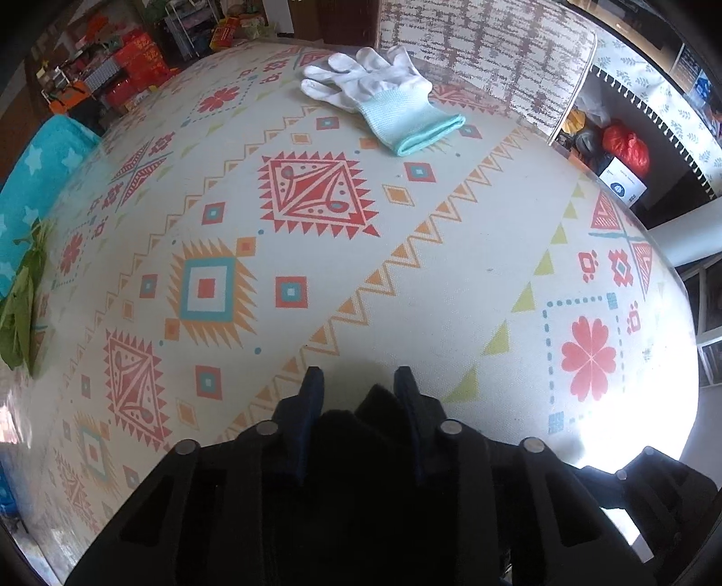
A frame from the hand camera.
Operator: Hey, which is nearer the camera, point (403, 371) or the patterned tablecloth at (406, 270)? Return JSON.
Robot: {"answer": "point (403, 371)"}
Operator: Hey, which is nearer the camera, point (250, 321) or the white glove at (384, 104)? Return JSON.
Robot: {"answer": "point (250, 321)"}
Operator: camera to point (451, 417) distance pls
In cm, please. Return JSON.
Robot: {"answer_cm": 12.7}
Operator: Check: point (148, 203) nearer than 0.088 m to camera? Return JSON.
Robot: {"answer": false}
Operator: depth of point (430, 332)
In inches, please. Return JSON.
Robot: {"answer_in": 5.5}
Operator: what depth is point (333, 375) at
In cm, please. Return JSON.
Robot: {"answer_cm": 13.8}
